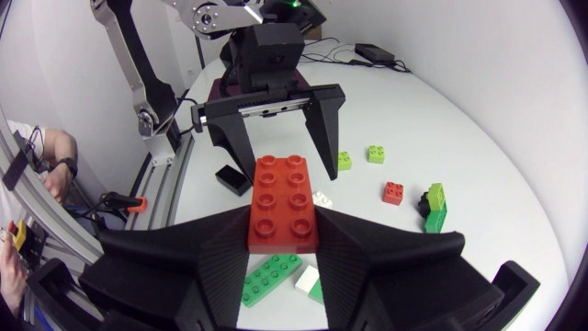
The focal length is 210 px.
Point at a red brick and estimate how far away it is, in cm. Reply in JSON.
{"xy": [282, 202], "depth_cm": 10.3}
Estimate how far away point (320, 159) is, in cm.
40.9
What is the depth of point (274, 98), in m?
0.20
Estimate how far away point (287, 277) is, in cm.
23.8
